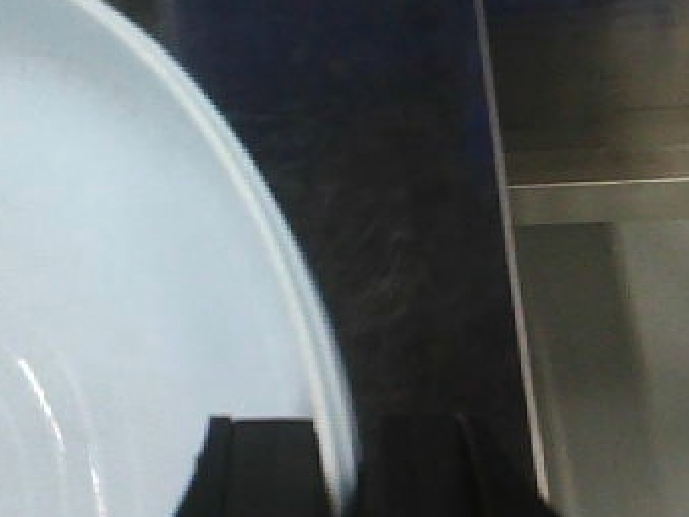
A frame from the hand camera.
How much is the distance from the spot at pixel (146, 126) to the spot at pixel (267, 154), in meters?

0.201 m.

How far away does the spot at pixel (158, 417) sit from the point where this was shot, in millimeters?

152 mm.

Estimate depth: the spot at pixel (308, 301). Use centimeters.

12.0 cm.

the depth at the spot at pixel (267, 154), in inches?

13.7 in.

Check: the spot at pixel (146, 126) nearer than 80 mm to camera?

No.

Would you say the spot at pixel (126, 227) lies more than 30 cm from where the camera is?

No.

